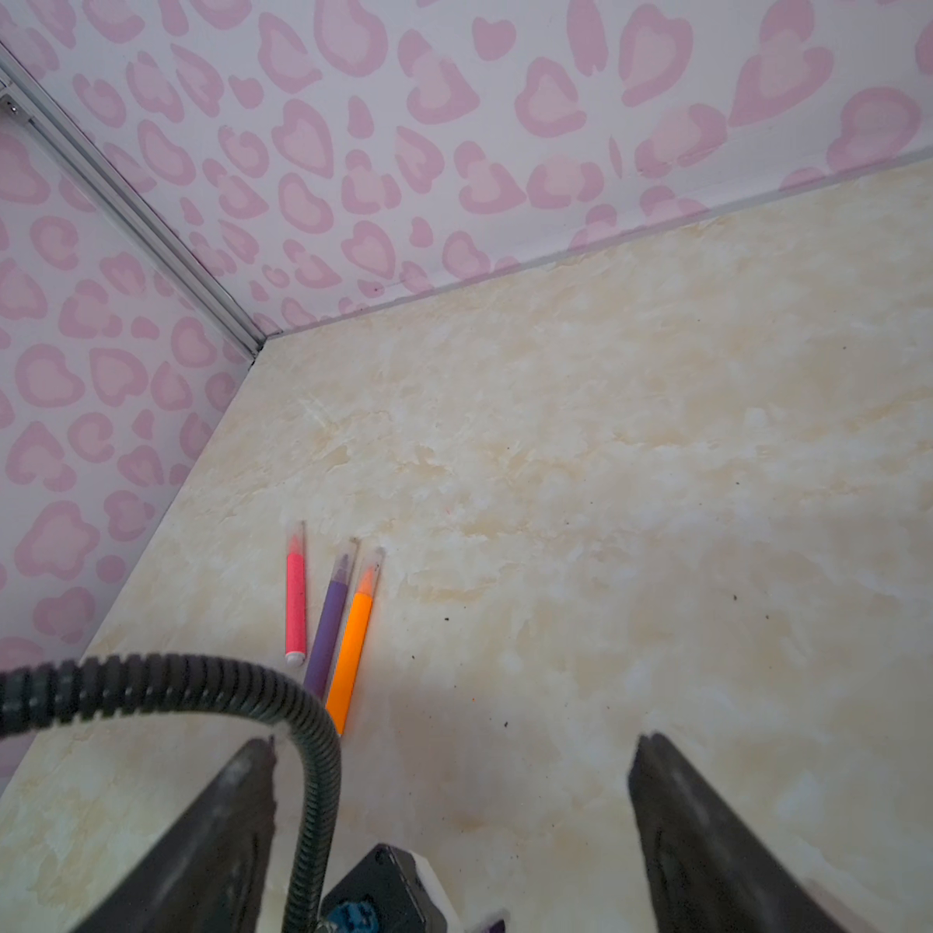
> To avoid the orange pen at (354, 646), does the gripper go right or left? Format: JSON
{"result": "right"}
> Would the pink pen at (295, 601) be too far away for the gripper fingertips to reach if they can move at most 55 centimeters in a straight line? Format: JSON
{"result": false}
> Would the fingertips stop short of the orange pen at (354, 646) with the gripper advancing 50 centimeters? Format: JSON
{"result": false}
